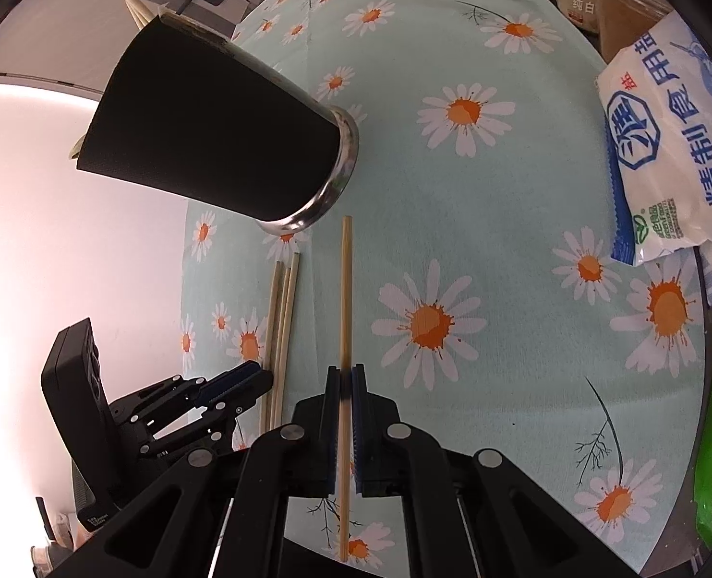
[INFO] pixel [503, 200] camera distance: 13.7 centimeters
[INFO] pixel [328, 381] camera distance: 10.9 centimeters
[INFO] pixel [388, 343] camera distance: 16.8 centimeters
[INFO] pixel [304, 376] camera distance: 20.0 centimeters
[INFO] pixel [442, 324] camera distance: 15.1 centimeters
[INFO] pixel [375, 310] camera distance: 17.5 centimeters
